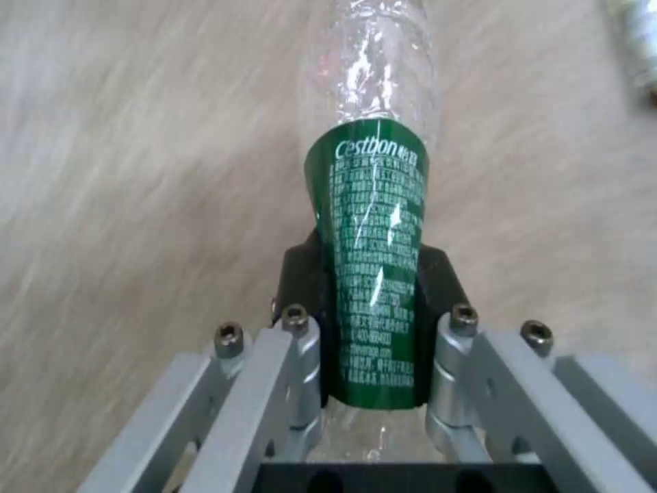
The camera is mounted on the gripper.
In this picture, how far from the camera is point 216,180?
6.6 inches

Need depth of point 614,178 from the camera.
9.7 inches

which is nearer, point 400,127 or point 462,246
point 400,127

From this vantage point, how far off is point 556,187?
9.1 inches

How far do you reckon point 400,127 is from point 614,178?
9.4 inches

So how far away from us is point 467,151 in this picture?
8.4 inches

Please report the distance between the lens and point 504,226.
8.3 inches

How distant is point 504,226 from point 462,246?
1.3 inches

